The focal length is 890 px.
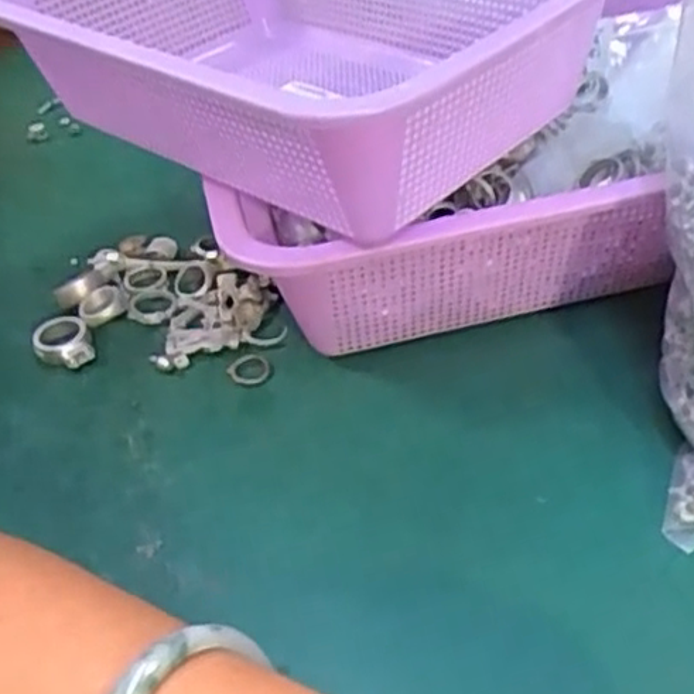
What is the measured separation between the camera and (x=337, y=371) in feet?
1.36

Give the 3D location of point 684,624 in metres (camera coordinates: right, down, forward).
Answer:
(0.114, 0.094, 0.298)

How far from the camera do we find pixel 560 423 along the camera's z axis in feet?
1.22

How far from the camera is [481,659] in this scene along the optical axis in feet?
0.99

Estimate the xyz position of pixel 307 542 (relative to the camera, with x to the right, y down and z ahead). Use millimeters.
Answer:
(-15, 75, 343)

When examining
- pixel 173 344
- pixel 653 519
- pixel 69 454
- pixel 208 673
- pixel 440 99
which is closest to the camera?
pixel 208 673

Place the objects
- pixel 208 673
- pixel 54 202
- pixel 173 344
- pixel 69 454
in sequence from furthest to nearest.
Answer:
pixel 54 202 > pixel 173 344 > pixel 69 454 > pixel 208 673

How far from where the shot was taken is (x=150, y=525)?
1.160 ft

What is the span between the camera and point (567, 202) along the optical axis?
1.150 feet

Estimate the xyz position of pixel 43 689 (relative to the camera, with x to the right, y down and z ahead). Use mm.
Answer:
(-77, 86, 231)

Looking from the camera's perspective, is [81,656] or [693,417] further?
[693,417]

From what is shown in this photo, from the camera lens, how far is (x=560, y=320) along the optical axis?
424 millimetres

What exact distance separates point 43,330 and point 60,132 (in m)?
0.23

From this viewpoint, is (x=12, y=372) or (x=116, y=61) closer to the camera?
(x=116, y=61)

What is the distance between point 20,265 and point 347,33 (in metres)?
0.22

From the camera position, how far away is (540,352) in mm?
407

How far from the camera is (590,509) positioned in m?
0.34

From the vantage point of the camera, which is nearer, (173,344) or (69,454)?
(69,454)

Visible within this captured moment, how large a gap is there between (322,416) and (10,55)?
1.622 ft

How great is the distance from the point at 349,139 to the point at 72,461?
0.20 m

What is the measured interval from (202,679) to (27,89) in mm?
582

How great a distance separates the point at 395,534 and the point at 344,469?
1.52 inches

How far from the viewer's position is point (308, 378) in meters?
0.41
